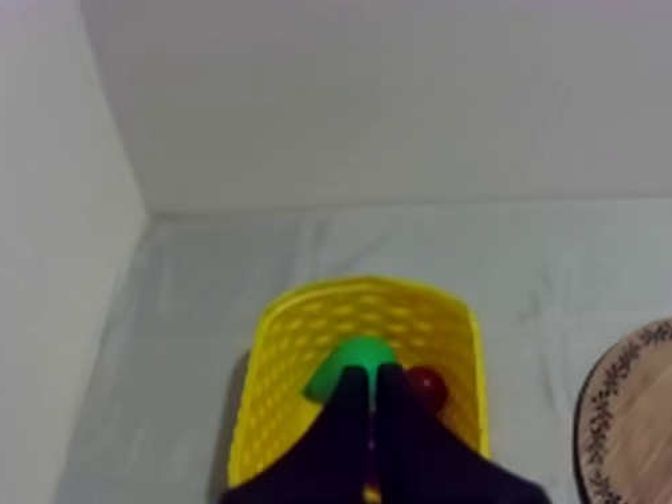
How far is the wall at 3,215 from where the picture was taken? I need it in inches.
Around 15.7 in.
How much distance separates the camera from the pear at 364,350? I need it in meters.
I'd say 0.458 m.
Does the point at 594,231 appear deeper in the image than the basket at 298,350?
Yes.
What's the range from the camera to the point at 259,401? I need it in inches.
Approximately 15.8 in.
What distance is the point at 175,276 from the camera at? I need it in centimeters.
That's 62.8 cm.
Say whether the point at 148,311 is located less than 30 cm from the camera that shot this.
No.
